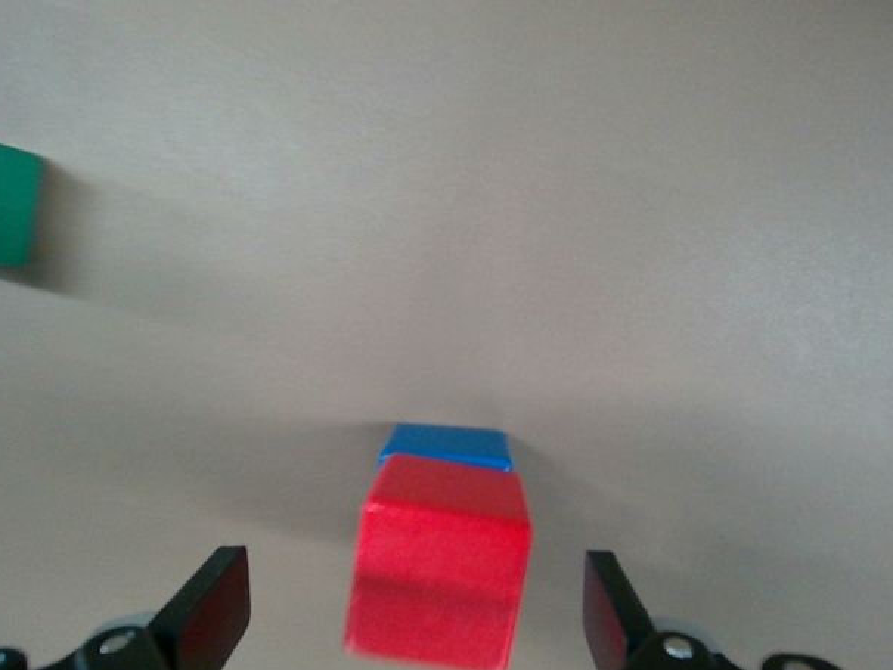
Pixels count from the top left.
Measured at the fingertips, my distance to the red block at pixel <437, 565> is 0.5 centimetres.
